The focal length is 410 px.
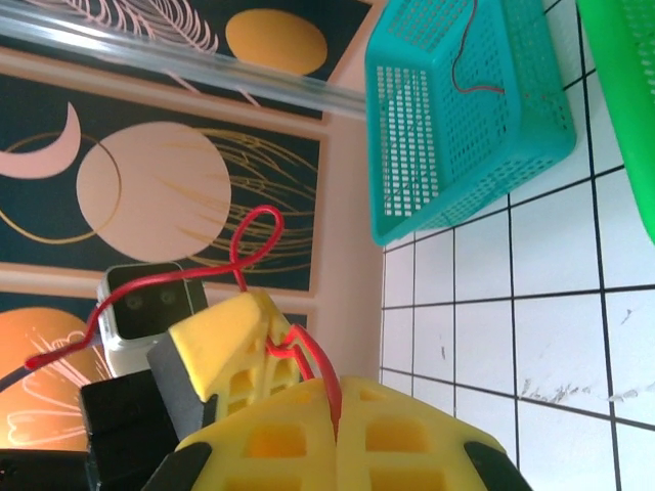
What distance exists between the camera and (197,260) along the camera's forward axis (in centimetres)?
70.8

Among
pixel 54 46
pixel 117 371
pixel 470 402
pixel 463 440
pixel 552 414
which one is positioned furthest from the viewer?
pixel 54 46

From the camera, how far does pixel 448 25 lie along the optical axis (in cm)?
57.1

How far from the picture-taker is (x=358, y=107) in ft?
2.769

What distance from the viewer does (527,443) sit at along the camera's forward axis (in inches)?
15.15

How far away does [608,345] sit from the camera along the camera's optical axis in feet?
1.058

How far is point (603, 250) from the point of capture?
33.6 centimetres

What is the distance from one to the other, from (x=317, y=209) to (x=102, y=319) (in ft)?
1.977

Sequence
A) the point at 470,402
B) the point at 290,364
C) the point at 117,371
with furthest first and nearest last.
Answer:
1. the point at 470,402
2. the point at 117,371
3. the point at 290,364

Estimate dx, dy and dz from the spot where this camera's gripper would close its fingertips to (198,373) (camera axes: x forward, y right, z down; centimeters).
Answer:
(5.0, -4.8, 1.0)

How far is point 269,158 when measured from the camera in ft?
2.568

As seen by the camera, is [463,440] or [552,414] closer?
[463,440]

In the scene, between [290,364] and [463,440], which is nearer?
[463,440]

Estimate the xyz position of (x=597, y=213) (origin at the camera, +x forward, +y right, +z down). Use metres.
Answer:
(0.346, 0.233, -0.032)

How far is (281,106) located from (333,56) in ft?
0.470

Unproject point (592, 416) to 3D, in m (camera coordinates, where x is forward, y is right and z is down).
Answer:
(0.328, 0.217, 0.137)

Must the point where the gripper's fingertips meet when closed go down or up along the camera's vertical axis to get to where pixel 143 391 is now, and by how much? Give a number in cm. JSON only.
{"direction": "down", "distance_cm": 3.1}

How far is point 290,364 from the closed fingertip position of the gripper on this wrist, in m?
0.073

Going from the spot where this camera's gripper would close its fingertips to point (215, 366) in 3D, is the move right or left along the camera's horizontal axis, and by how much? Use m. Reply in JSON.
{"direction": "left", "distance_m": 0.042}

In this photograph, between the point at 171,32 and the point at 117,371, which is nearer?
the point at 117,371

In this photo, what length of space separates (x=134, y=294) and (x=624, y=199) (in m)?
0.366

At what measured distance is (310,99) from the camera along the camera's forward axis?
2.664ft

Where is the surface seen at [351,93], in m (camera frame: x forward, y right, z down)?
(0.832, 0.050, -0.322)

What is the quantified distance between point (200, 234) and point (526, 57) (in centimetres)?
55.9

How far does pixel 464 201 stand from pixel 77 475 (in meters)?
0.384

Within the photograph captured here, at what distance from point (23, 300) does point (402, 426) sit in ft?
2.374

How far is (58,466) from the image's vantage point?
212 mm
